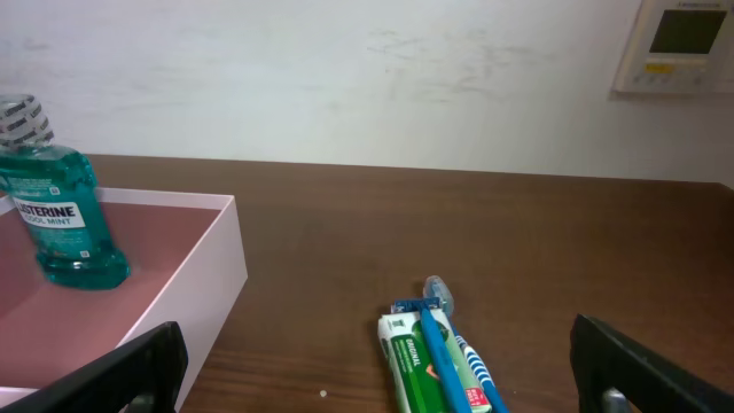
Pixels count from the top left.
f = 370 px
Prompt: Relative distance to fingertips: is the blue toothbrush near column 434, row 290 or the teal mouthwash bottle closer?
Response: The blue toothbrush.

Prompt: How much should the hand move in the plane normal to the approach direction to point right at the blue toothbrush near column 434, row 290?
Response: 2.4 inches right / 5.3 inches down.

